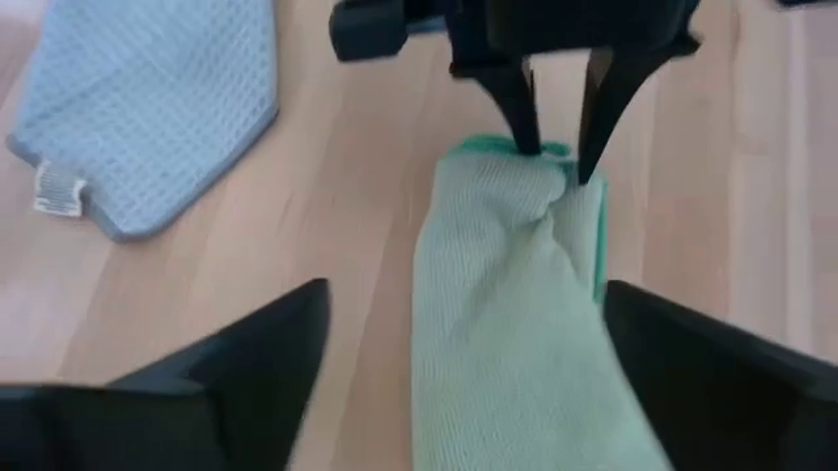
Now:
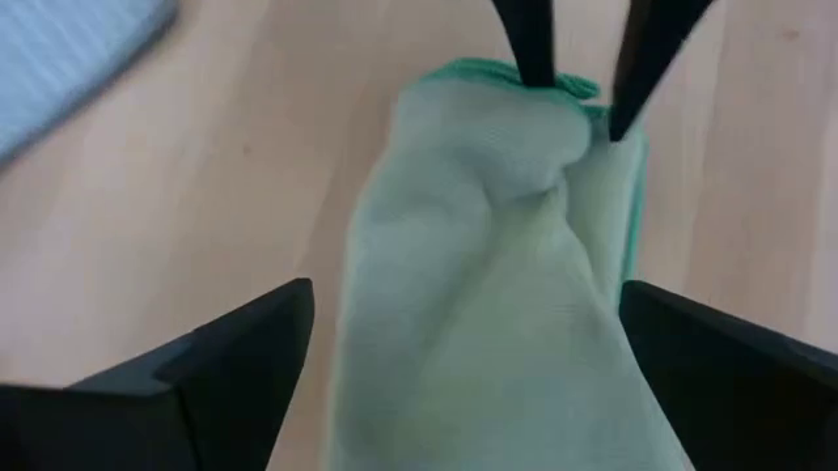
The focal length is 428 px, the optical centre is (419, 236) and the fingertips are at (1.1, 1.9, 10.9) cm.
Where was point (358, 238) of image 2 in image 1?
[422, 254]
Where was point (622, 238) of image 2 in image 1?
[594, 248]
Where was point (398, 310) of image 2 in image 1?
[452, 304]
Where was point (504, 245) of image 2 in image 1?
[516, 255]
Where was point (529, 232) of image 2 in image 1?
[531, 246]
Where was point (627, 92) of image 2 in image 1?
[587, 154]
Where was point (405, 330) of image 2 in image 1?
[458, 319]
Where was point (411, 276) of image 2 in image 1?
[460, 283]
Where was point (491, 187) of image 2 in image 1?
[504, 219]
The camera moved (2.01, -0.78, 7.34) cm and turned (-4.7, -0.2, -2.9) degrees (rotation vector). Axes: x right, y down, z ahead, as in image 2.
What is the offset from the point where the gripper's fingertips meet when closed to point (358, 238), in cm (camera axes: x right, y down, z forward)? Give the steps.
Same point in image 1: (422, 254)
Lens distortion: small
Without the rotation = (422, 254) rotated by (4.7, 0.2, 2.9) degrees = (423, 219)
Parallax in x = 423 − 358 = 65 px
Pixels from centre = 423 − 419 = 4 px
Depth = (focal length × move right − pixels from centre × move ahead) / parallax = (428 × 2.01 − 4 × 7.34) / 65 = (860.28 − 29.36) / 65 = 830.92 / 65 = 12.8 cm
Right of the camera = (x − centre x) × depth / focal length = (358 − 419) × 12.8 / 428 = -1.8 cm
Down from the camera = (y − centre y) × depth / focal length = (238 − 236) × 12.8 / 428 = 0.1 cm
Offset = (right, down, depth) − fingertips = (-1.8, 0.1, 12.8) − (1.1, 1.9, 10.9) = (-2.9, -1.8, 1.9) cm
If I closed now, would that point be between the fingertips? no
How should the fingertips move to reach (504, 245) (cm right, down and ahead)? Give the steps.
Same point in image 1: (516, 255)
Lens distortion: small
Without the rotation = (516, 255) rotated by (4.7, 0.2, 2.9) degrees = (517, 225)
Parallax in y = 225 − 245 = -20 px
Pixels from centre = 225 − 236 = -11 px
Depth = (focal length × move down − pixels from centre × move ahead) / parallax = (428 × (-0.78) − (-11) × 7.34) / (-20) = (-333.84 − (-80.74)) / (-20) = -253.1 / (-20) = 12.7 cm
Right of the camera = (x − centre x) × depth / focal length = (504 − 419) × 12.7 / 428 = 2.5 cm
Down from the camera = (y − centre y) × depth / focal length = (245 − 236) × 12.7 / 428 = 0.3 cm
Offset = (right, down, depth) − fingertips = (2.5, 0.3, 12.7) − (1.1, 1.9, 10.9) = (1.4, -1.6, 1.8) cm
If I closed now, would that point be between the fingertips? no
